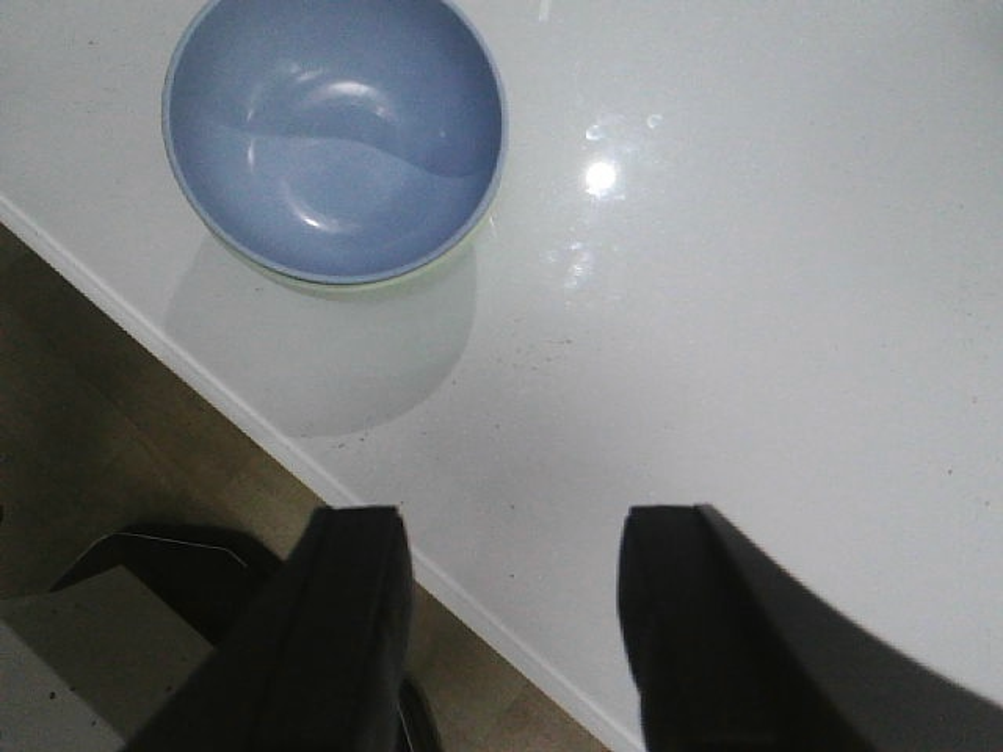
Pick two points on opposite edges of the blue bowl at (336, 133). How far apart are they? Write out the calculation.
Real size ≈ 13.5 cm
Edges: (165, 142), (500, 142)
Apparent size = 500 - 165 = 335 px
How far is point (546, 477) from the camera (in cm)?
34.8
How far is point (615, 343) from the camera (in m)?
0.37
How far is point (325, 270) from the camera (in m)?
0.34
